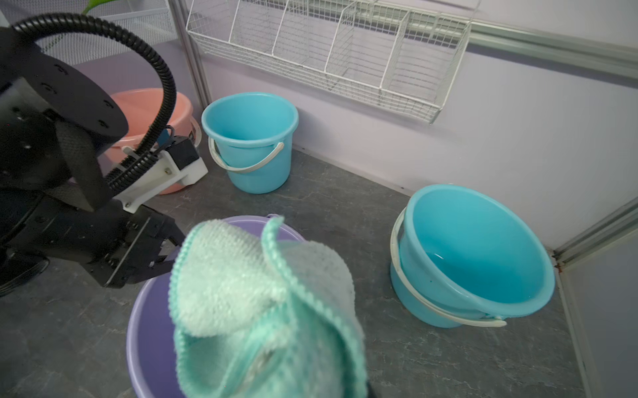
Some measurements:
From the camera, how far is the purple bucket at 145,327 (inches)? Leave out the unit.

9.2

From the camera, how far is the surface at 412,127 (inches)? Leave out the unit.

23.7

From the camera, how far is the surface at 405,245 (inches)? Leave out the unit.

15.5

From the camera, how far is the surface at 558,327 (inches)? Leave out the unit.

17.7

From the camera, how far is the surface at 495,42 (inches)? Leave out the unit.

16.5

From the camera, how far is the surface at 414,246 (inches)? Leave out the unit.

13.4

